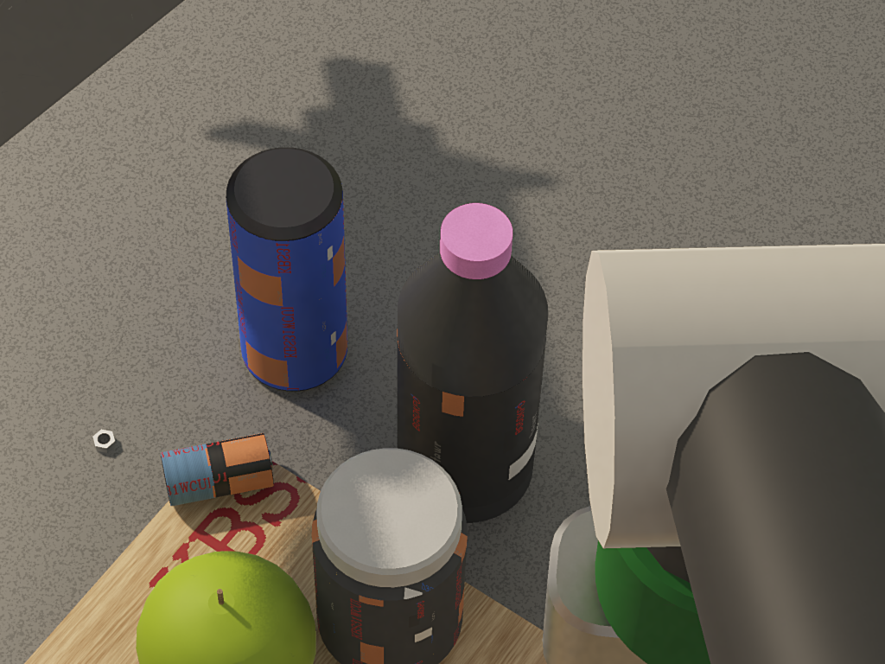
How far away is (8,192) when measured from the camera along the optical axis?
1194 mm

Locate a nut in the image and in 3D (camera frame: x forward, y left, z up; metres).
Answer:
[102, 436], at (1.109, 0.165, -0.051)

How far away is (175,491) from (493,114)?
0.292m

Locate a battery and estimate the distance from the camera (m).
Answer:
[217, 469], 1.072 m

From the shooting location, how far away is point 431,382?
99.5cm

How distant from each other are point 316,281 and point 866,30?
39.1 cm

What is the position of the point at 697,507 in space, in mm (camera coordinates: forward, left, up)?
(547, -61, -42)

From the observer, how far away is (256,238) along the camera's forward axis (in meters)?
1.022

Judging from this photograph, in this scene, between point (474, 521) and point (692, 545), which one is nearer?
point (692, 545)

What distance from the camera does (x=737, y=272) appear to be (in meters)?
0.586

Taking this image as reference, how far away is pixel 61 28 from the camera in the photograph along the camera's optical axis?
7.014 ft

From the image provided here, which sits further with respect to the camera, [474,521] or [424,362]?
[474,521]

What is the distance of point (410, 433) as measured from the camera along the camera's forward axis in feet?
3.430

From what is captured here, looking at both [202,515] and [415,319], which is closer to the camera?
[415,319]

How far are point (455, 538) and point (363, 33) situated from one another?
0.392 meters

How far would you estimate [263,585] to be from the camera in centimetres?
98.8

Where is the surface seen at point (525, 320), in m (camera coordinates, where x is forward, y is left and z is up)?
(0.979, -0.035, 0.005)

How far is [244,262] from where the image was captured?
1.046m

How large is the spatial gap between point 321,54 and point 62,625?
367mm
